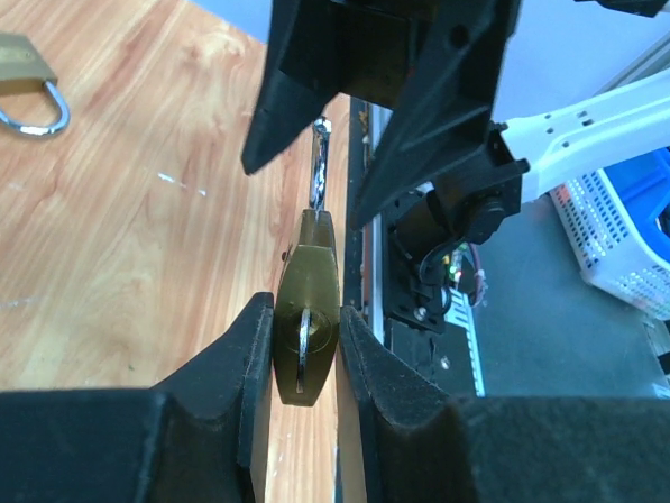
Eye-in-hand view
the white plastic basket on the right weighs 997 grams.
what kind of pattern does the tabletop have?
light wood grain
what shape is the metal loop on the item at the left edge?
a curved u shape
Who's farther from the camera here, pixel column 548, row 227 or pixel column 214, row 38?
pixel column 548, row 227
So how far away from us is the brass padlock at column 305, row 343 in this picture in inches? Number only.
4.6
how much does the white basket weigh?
the white basket weighs 997 grams.
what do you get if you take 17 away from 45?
45 minus 17 is 28.
I need the actual distance from the brass padlock at column 305, row 343 to pixel column 466, row 80, not the on-screen one. Give it in inches. Number only.
5.8
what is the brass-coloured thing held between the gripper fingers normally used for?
keeping things locked
Out of pixel column 402, row 281 and pixel column 180, row 237, which one is the farther away?
pixel column 402, row 281
